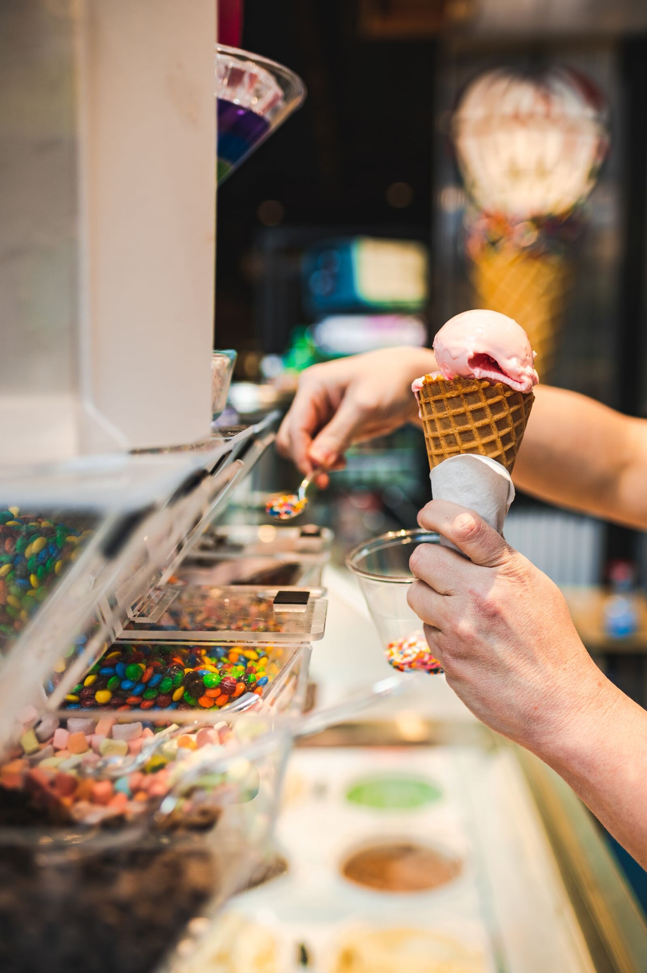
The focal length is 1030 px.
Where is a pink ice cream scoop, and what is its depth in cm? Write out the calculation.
Location: (485, 349)
Endpoints: (436, 335), (533, 365)
Size in pixels = √((533 − 436)² + (365 − 335)²) = 102 px
Actual size ≈ 6.1 cm
Distance = focal length × actual size / size in pixels = 1030 × 6.1 / 102 = 61.6 cm
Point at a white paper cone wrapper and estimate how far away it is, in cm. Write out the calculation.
Location: (474, 488)
Endpoints: (434, 467), (509, 506)
Size in pixels = √((509 − 434)² + (506 − 467)²) = 85 px
Actual size ≈ 5.0 cm
Distance = focal length × actual size / size in pixels = 1030 × 5.0 / 85 = 60.6 cm
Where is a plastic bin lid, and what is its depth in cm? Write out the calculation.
Location: (229, 614)
Endpoints: (125, 626), (324, 614)
Size in pixels = √((324 − 125)² + (626 − 614)²) = 199 px
Actual size ≈ 12.9 cm
Distance = focal length × actual size / size in pixels = 1030 × 12.9 / 199 = 66.8 cm
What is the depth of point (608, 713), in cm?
62.7
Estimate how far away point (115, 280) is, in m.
0.57
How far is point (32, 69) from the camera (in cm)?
53.7
